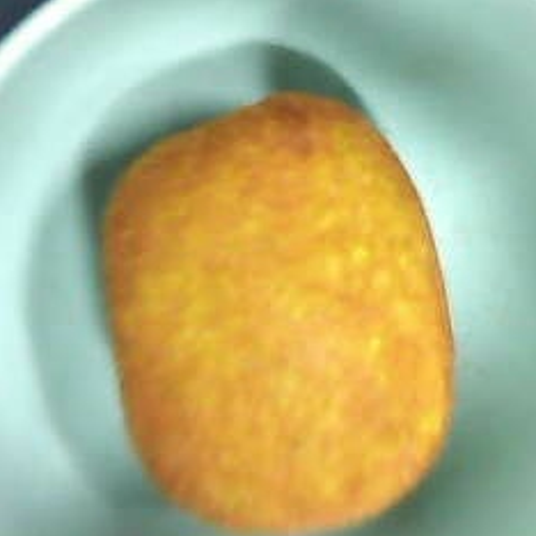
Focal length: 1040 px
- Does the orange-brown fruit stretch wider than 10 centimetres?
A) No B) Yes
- A) No
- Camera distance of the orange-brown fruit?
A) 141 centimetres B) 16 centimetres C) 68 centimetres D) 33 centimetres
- B) 16 centimetres
